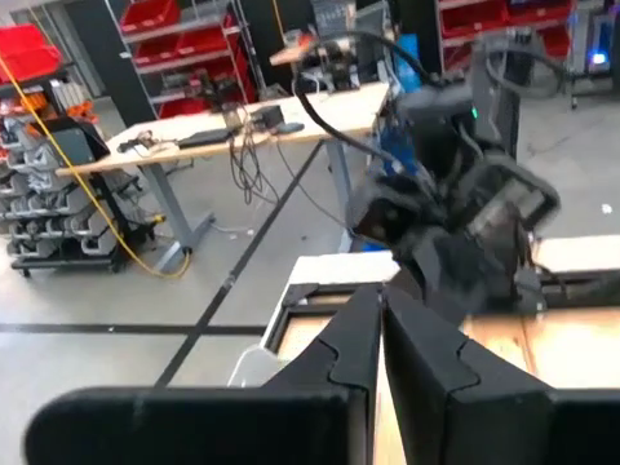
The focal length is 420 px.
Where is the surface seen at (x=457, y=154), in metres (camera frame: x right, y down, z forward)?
(0.122, -0.064, 0.336)

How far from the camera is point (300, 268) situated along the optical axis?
0.890 meters

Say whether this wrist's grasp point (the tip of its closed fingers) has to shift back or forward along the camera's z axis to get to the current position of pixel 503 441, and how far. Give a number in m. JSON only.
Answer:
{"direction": "back", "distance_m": 0.066}

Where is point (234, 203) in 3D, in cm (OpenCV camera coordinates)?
(-58.2, -22.7, 333.4)

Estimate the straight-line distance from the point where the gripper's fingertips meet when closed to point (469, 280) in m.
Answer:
0.195

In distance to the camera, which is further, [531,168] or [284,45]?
[284,45]

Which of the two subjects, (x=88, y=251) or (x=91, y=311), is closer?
(x=91, y=311)

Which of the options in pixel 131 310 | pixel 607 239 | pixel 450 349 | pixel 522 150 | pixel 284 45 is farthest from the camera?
pixel 284 45

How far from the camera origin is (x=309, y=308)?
753 mm

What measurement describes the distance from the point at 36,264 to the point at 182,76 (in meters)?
2.735

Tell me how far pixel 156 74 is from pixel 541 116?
13.275 feet

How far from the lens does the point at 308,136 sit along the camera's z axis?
190.9 centimetres

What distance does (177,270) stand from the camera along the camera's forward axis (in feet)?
8.852

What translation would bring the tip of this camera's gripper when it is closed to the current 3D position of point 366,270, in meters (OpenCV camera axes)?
(0.094, 0.055, 0.714)

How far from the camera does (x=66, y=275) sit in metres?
2.983

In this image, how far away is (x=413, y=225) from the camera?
0.317m

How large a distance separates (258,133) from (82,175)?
1.138 m

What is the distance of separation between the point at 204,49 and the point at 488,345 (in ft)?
15.858

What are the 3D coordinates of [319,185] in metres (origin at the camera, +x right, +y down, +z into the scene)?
(0.082, -0.362, 3.231)

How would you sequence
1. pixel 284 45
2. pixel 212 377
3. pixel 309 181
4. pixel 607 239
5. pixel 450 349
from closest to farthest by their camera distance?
pixel 450 349, pixel 607 239, pixel 212 377, pixel 309 181, pixel 284 45

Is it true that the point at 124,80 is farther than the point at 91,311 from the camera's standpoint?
Yes

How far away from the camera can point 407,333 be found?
78mm

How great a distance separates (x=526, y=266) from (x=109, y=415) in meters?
0.703

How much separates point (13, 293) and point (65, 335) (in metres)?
0.872

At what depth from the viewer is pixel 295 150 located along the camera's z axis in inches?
157.42

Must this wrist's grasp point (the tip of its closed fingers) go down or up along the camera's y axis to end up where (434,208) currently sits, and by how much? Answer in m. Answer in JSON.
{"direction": "up", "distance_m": 0.038}

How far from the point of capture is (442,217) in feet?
0.975
